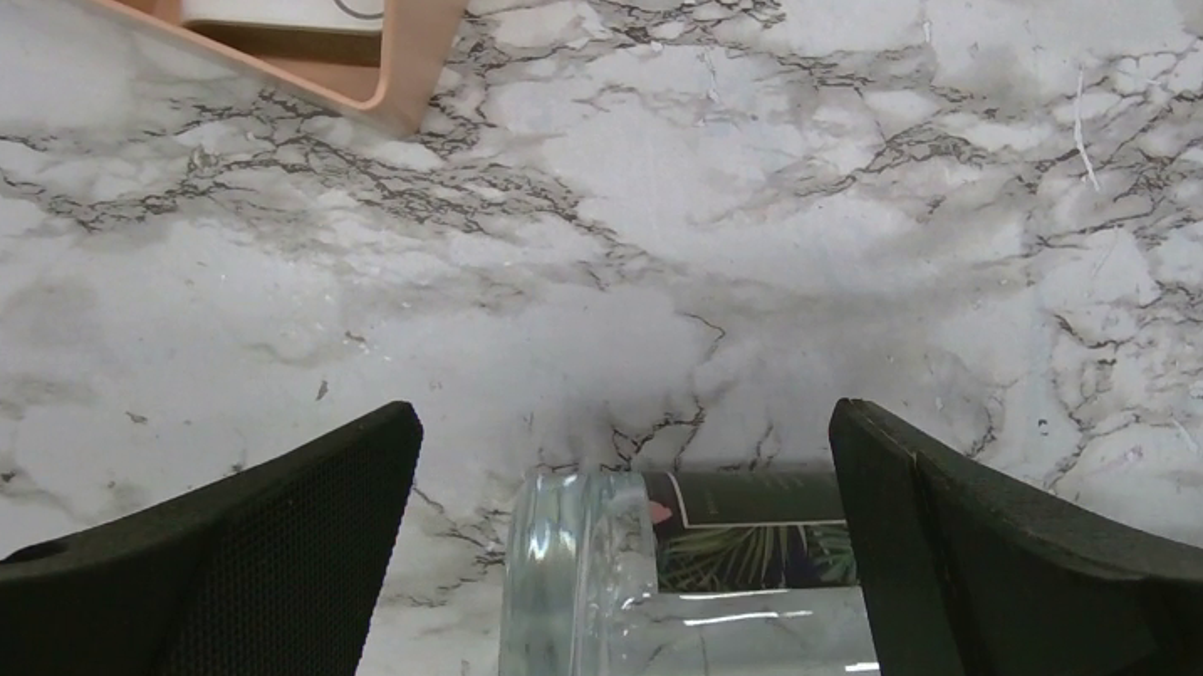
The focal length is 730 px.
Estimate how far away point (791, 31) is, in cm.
23.3
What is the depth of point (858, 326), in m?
0.243
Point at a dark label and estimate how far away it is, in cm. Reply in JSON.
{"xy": [749, 525], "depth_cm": 23.6}
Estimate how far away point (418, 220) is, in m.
0.225
